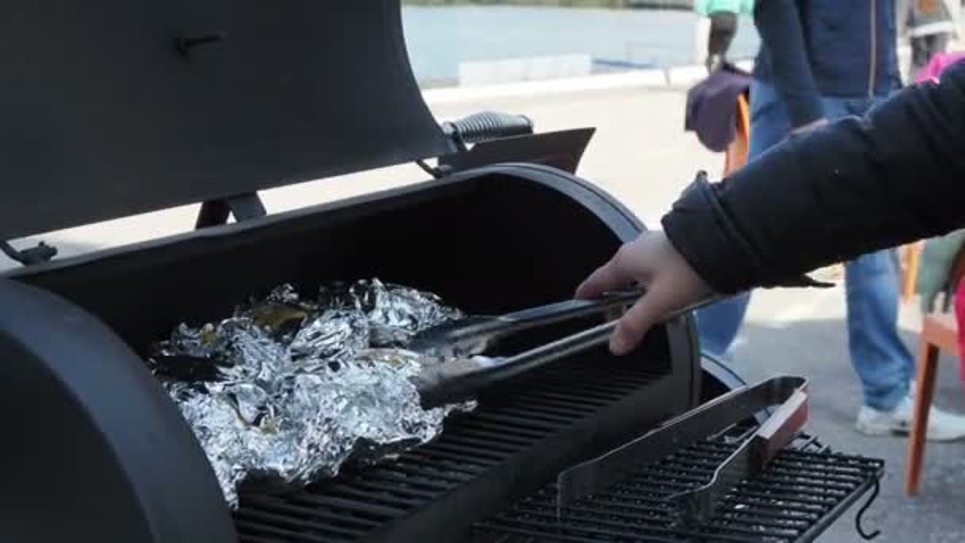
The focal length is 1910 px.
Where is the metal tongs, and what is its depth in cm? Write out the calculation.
Location: (505, 326)
Edge pixels: (413, 380), (715, 300)
Size in pixels = sqrt((715 - 413)^2 + (380 - 300)^2) = 312 px
Real size ≈ 35.3 cm
Depth = focal length * real size / size in pixels = 1910 * 35.3 / 312 = 216.1 cm
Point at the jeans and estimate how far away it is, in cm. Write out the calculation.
Location: (859, 278)
Edge pixels: (754, 81), (881, 408)
Size in pixels = sqrt((881 - 754)^2 + (408 - 81)^2) = 351 px
Real size ≈ 77.2 cm
Depth = focal length * real size / size in pixels = 1910 * 77.2 / 351 = 420.1 cm
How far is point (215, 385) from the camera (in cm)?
209.5
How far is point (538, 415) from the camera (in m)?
2.261
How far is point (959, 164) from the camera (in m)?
1.784
